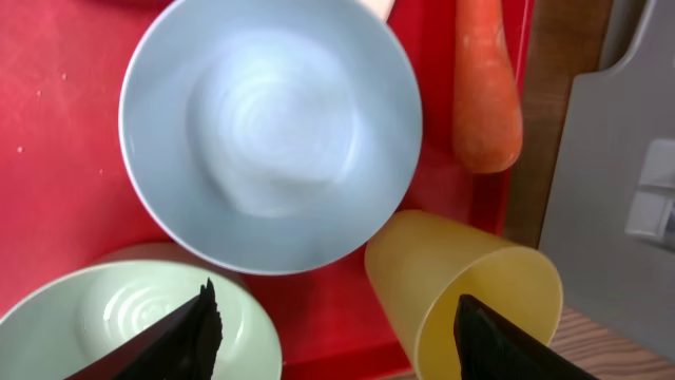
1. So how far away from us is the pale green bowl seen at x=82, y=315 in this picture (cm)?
About 17.1 centimeters
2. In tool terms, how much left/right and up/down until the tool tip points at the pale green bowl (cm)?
12.8 centimeters to the left and 5.9 centimeters down
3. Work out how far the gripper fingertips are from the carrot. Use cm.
About 13.9 centimeters
